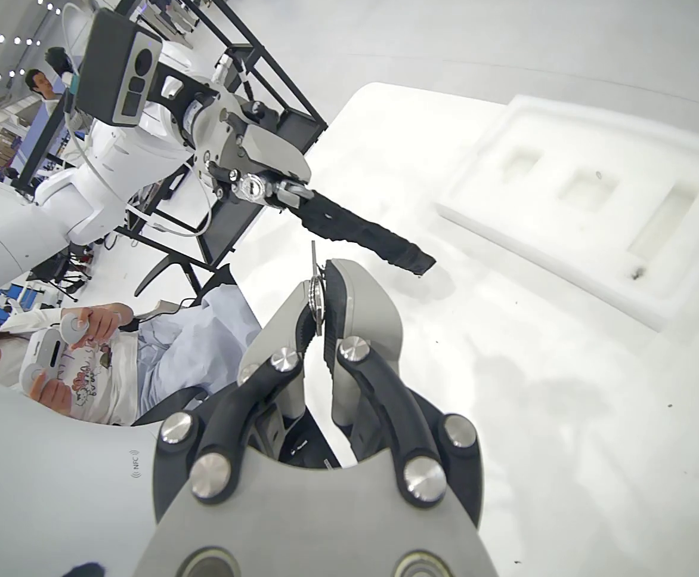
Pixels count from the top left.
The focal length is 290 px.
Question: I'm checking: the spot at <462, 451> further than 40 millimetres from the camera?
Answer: yep

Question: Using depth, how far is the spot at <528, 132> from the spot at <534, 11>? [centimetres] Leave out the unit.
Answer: 138.3

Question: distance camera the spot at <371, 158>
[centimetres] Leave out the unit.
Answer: 58.8

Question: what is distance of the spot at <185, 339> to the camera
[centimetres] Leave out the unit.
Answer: 71.1

